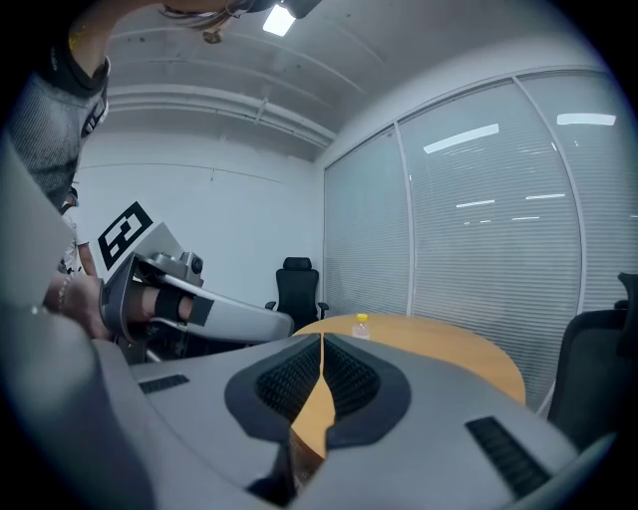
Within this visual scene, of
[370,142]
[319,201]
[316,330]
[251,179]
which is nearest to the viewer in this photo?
[316,330]

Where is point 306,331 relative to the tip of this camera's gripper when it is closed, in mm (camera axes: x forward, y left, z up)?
(662, 66, -355)

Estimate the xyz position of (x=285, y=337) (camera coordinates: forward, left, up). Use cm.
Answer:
(11.0, 2.7, -6.5)

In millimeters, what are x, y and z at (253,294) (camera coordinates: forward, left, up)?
(1702, 799, -459)

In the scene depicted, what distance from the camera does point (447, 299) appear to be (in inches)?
30.92

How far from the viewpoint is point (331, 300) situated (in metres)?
1.76

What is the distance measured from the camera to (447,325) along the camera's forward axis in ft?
2.37

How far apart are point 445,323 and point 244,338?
114.7 centimetres

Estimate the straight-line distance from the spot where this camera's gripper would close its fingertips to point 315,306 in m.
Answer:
1.81

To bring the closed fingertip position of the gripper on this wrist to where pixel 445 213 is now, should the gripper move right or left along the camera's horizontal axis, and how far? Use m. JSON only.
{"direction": "right", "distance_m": 0.831}

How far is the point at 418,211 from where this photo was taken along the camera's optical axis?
0.96 m

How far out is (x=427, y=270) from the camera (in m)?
0.91

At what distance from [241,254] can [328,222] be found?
1116 mm

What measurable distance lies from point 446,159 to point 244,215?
2002 millimetres

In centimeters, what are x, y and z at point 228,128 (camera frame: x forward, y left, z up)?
(147.9, 122.7, 171.8)

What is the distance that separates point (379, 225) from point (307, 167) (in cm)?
155.9

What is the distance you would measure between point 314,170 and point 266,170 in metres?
0.74

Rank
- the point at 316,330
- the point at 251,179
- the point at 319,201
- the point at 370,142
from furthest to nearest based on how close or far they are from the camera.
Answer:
the point at 319,201, the point at 251,179, the point at 370,142, the point at 316,330

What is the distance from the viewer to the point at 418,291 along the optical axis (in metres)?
0.96

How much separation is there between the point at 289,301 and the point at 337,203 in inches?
51.19

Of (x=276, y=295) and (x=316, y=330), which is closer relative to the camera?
(x=316, y=330)

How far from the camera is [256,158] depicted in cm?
171.2

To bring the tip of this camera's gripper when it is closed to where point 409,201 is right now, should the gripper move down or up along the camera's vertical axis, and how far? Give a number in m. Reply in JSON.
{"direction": "up", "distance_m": 0.466}

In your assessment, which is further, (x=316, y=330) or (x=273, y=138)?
(x=273, y=138)

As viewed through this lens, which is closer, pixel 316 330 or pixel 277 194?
pixel 316 330

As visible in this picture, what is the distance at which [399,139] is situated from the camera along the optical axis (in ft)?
3.37

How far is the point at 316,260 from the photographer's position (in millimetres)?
2015
